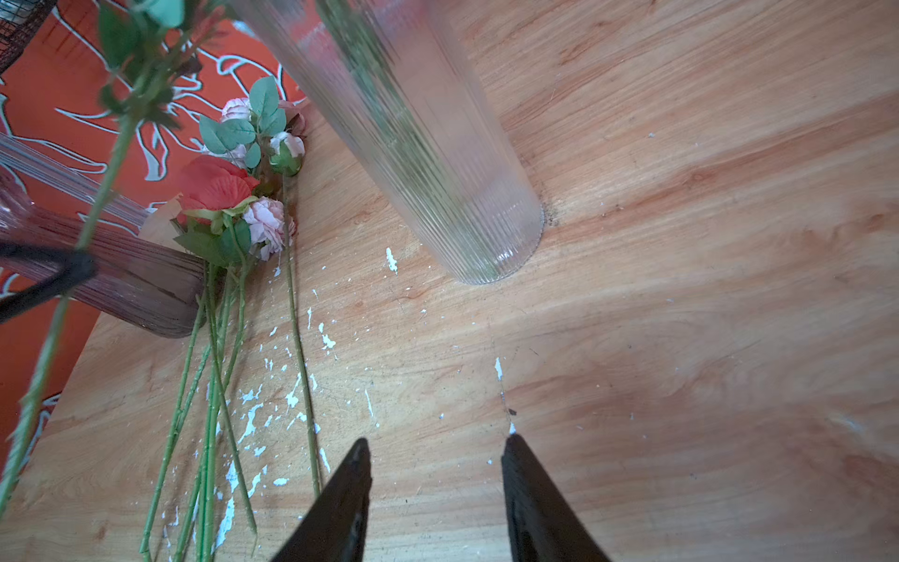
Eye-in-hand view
Query: A gripper starting at the camera moves straight at a fixed speed. Which of the vase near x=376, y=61 or the red rose near x=217, y=184 takes more time to reach?
Result: The red rose.
Query: If the red rose near x=217, y=184 were put where the vase is and the vase where the red rose near x=217, y=184 is, would the vase be moving toward the camera?
Result: No.
Query: In the camera image, is it false that the red rose near x=217, y=184 isn't on the vase's right?
Result: No.
Query: Is the list [the red rose near x=217, y=184, the vase] already sorted by image x from largest to smallest, with x growing rightward?
Result: No.
